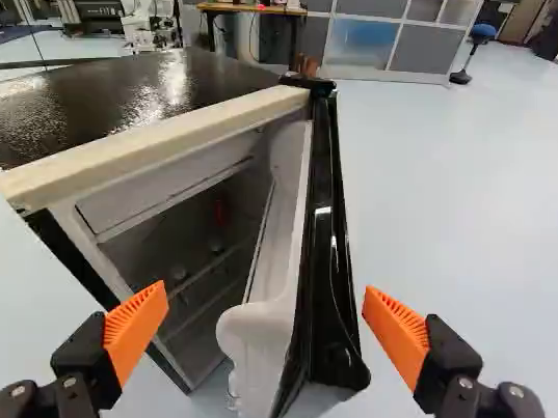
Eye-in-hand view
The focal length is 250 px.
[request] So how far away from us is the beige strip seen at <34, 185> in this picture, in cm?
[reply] 21.6
